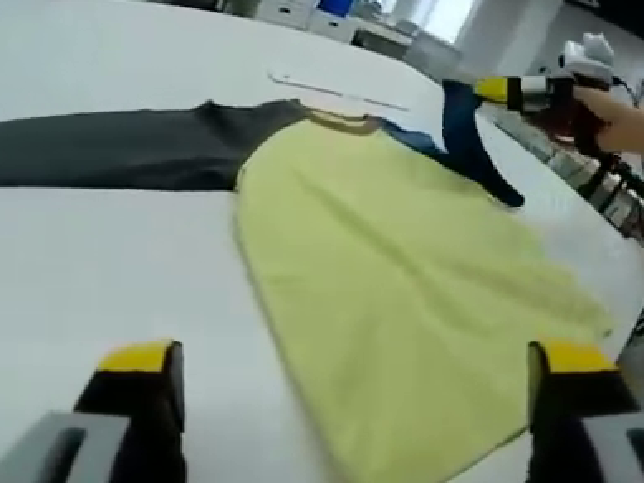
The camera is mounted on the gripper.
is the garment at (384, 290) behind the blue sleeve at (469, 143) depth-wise No
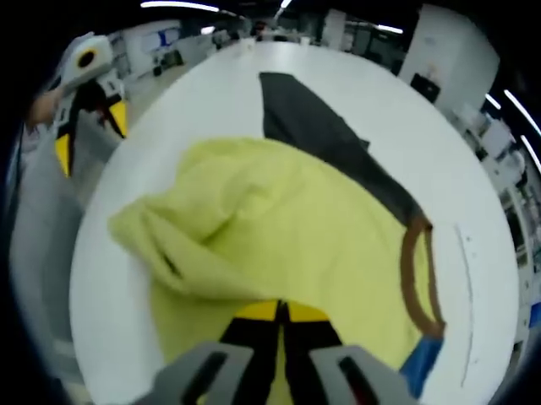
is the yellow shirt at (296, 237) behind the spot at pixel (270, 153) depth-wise No
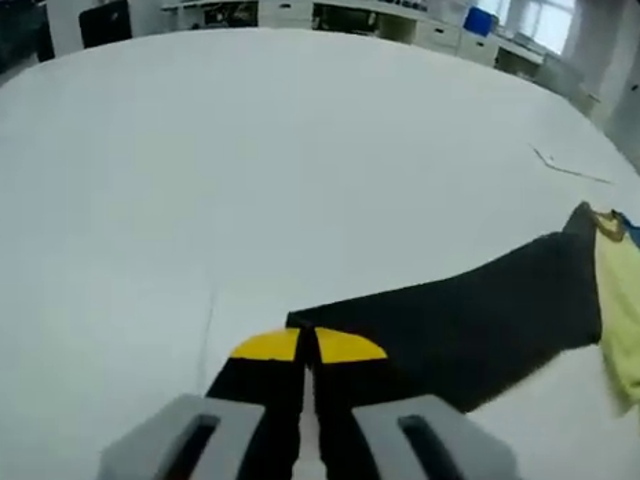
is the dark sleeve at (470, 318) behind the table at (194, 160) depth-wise No
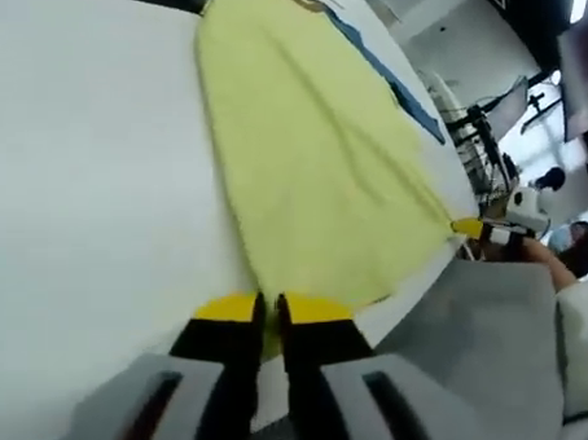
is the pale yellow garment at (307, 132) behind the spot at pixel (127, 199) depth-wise Yes
